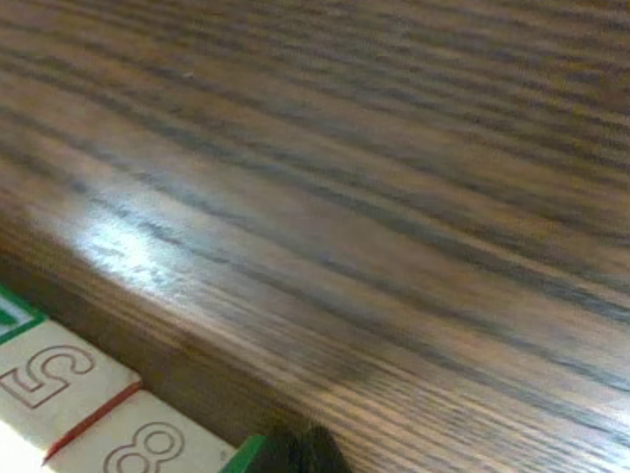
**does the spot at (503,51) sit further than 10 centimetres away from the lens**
No.

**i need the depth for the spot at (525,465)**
The camera is separated from the spot at (525,465) by 9.2 centimetres.

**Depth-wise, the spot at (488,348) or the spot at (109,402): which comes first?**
The nearer to the camera, of the spot at (488,348) and the spot at (109,402), is the spot at (488,348).

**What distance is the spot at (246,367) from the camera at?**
In camera coordinates, the spot at (246,367) has a depth of 11.3 centimetres.

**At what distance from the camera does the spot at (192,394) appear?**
The estimated depth of the spot at (192,394) from the camera is 12.3 centimetres.

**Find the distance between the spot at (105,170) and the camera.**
The spot at (105,170) appears at a camera distance of 11.4 centimetres.

